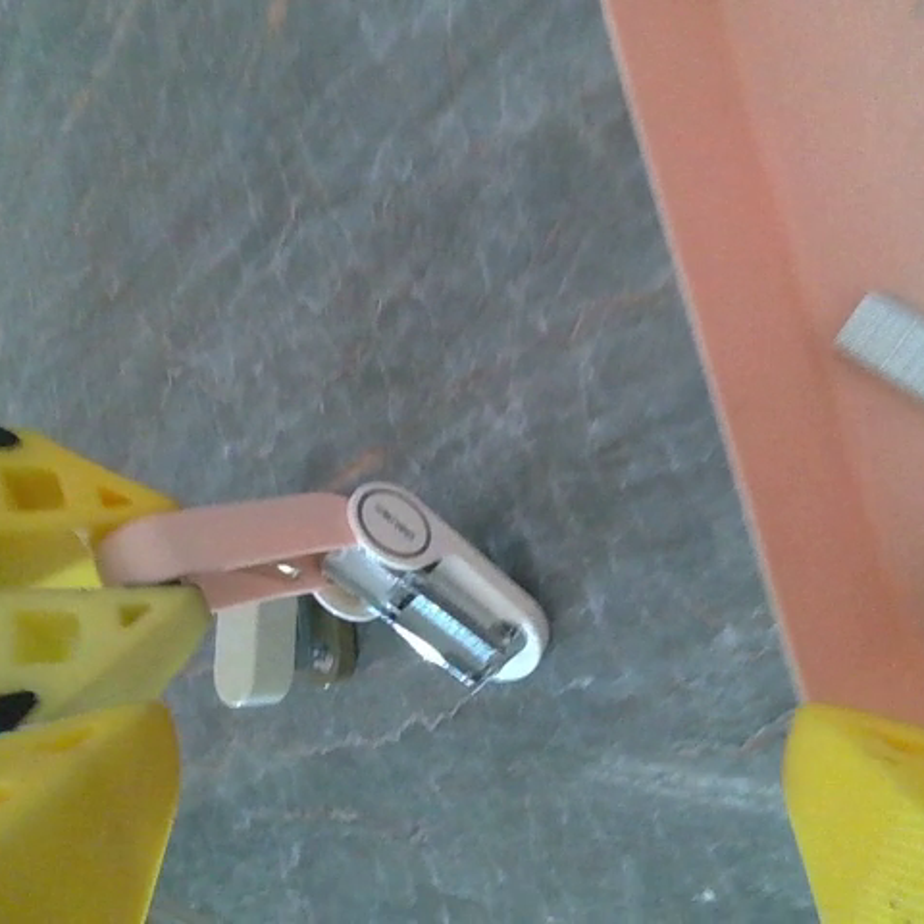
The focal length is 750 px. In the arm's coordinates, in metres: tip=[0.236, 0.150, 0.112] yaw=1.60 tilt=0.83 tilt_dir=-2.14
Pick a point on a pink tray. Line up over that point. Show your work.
Pink tray: pixel (846, 149)
Going straight down, the gripper lands at: (773, 606)
Error right in the picture ≈ 0.015 m
Error up in the picture ≈ 0.095 m
Picture right, in the arm's axes = (cos(yaw), sin(yaw)) = (cos(1.60), sin(1.60)) = (-0.029, 1.000)
Picture up, in the arm's axes = (-sin(yaw), cos(yaw)) = (-1.000, -0.029)
Move = error right · picture right + error up · picture up = 0.015 · (-0.029, 1.000) + 0.095 · (-1.000, -0.029) = (-0.095, 0.012) m
Target = tip + move = (0.236, 0.150) + (-0.095, 0.012) = (0.141, 0.162) m
Distance to move = √((-0.095)² + 0.012²) = 0.096 m
Lined up before the move (within 0.02 m)? 0.096 ≥ 0.02, so no
